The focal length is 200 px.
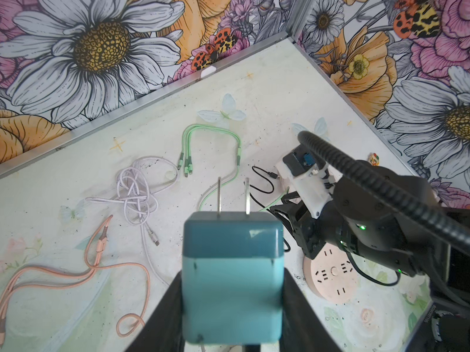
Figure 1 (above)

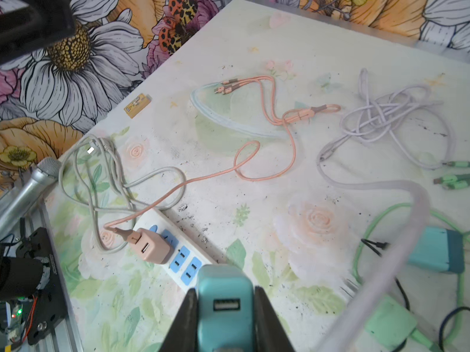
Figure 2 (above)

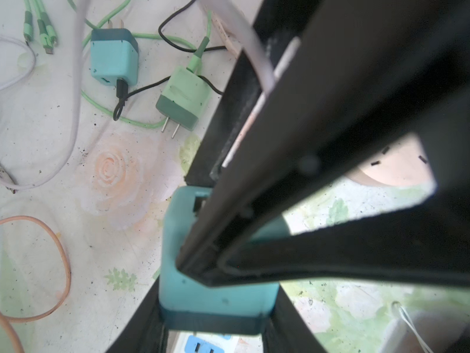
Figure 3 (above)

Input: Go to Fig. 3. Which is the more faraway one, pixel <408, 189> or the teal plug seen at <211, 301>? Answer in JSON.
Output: {"answer": "pixel <408, 189>"}
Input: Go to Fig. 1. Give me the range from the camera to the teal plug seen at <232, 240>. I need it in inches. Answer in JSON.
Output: {"answer_in": 3.0}
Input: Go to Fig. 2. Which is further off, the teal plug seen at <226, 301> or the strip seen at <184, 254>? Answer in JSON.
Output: {"answer": "strip"}
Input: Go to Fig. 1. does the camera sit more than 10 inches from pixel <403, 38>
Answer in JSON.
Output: {"answer": true}
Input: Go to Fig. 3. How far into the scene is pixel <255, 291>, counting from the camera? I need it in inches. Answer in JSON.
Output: {"answer_in": 2.7}
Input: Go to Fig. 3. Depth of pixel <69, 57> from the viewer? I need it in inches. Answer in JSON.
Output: {"answer_in": 8.1}
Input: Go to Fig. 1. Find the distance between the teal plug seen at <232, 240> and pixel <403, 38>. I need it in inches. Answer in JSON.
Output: {"answer_in": 25.7}
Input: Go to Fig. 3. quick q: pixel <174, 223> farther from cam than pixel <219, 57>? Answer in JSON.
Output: {"answer": false}
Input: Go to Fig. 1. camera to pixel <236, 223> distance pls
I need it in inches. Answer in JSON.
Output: {"answer_in": 3.0}
